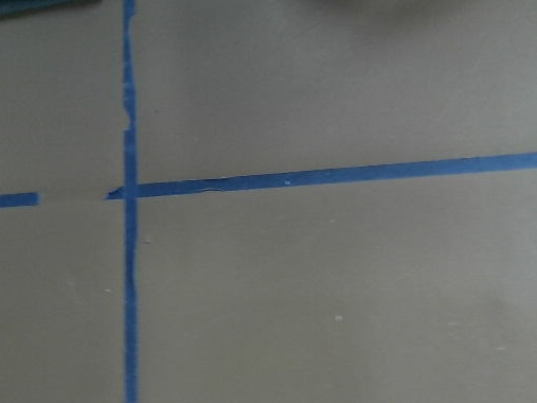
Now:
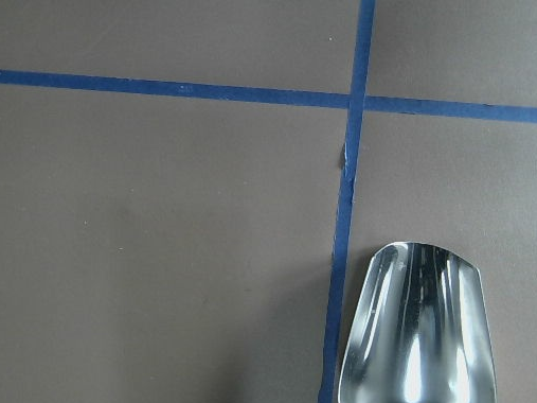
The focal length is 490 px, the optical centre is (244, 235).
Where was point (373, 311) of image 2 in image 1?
out of view
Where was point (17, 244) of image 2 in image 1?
[373, 358]
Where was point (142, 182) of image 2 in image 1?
[515, 269]
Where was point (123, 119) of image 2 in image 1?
[480, 201]
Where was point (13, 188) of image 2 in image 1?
[360, 295]
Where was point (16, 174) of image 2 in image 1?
[361, 279]
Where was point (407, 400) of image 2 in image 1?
out of view
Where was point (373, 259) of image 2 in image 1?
out of view
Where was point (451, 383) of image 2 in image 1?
out of view
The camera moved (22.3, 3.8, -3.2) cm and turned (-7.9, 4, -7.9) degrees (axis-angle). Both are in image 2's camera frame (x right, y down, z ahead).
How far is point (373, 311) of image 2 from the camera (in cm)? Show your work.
Match in image 1: out of view, so can't triangulate
Depth by eye ≈ 33.0 cm
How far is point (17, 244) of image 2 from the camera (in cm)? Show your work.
Match in image 1: (373, 358)
Lens distortion: small
Corrected for the turn = (373, 358) rotated by (7.9, -4, 7.9) degrees = (321, 301)
Disparity in x = 321 - 17 = 304 px
Pixels from centre = 321 - 244 = 77 px
Depth = (focal length · move right - pixels from centre · move ahead) / disparity = (490 · 22.3 - 77 · (-3.2)) / 304 = (10927 - (-246.4)) / 304 = 11173.4 / 304 = 36.8 cm
